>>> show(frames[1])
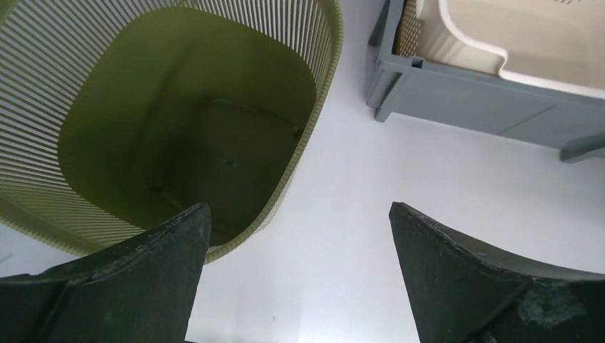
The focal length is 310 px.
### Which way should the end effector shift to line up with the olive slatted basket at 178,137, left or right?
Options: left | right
left

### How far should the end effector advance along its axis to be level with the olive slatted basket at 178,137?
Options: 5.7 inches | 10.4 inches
10.4 inches

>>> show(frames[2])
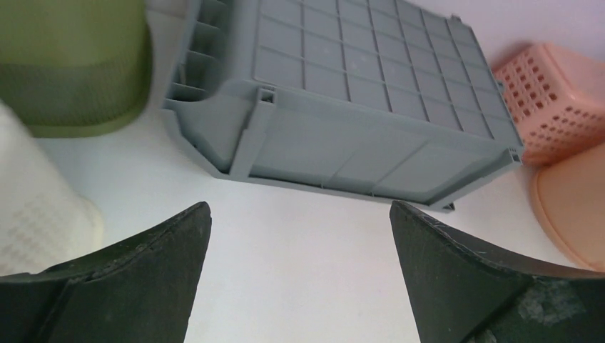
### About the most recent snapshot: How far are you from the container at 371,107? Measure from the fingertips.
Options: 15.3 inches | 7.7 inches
7.7 inches

